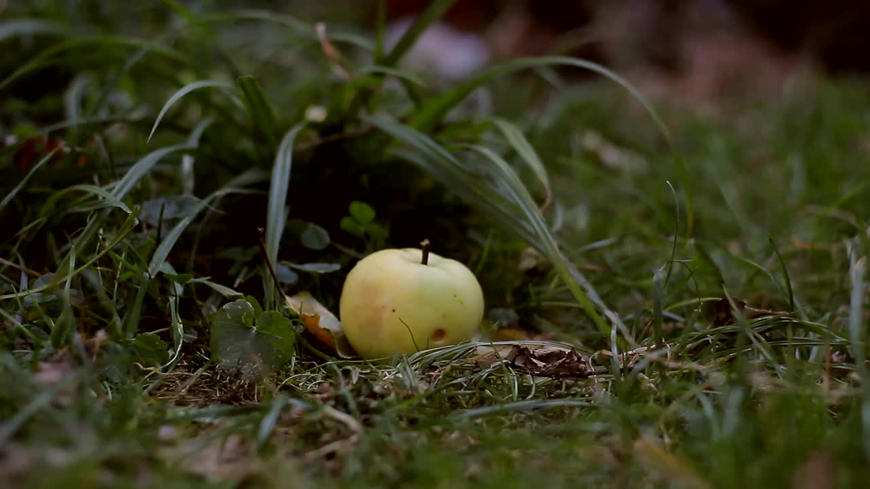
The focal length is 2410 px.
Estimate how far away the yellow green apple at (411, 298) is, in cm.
100.2
